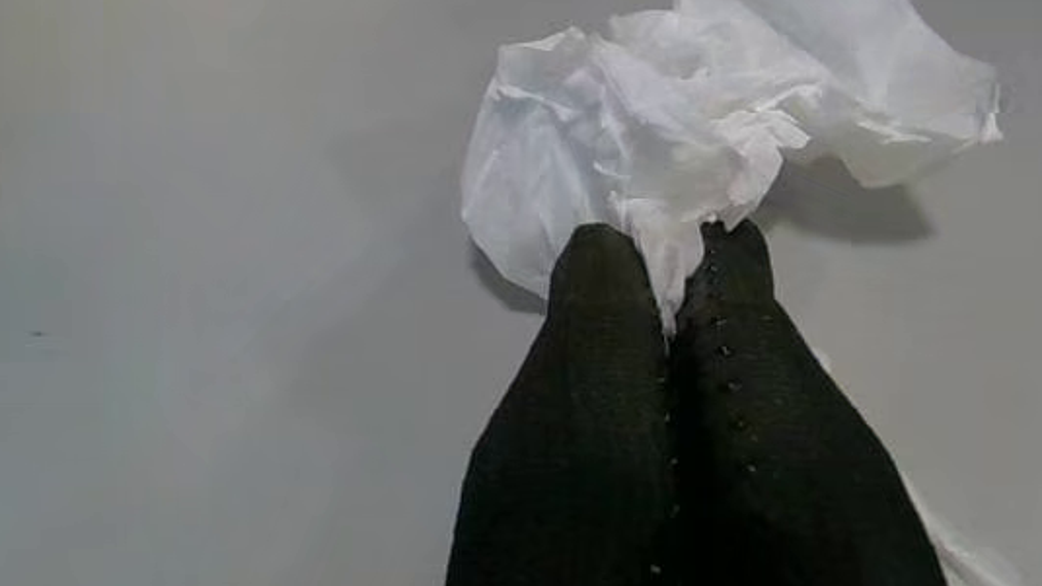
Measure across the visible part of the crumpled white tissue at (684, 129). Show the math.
Actual span ≈ 8.1 cm
Edges: (477, 248), (910, 2)
Span in the image = √((910 - 477)² + (248 - 2)²) = 498 px
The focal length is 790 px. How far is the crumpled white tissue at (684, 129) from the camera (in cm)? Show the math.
Depth = focal length × actual span / span in the image = 790 × 8.1 / 498 = 12.8 cm
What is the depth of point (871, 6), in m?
0.127
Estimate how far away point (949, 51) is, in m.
0.131
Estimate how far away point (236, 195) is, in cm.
13.9
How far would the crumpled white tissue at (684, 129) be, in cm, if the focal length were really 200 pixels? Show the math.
Depth = focal length × actual span / span in the image = 200 × 8.1 / 498 = 3.3 cm
